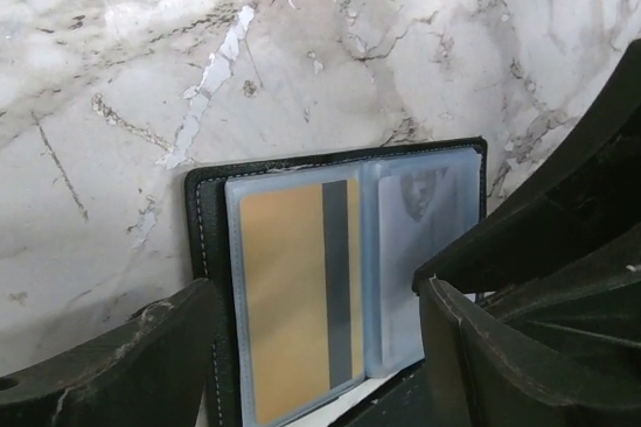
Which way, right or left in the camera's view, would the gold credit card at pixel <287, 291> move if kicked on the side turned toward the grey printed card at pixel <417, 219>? left
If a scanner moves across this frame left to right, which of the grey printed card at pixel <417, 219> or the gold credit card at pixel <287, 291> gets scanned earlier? the gold credit card
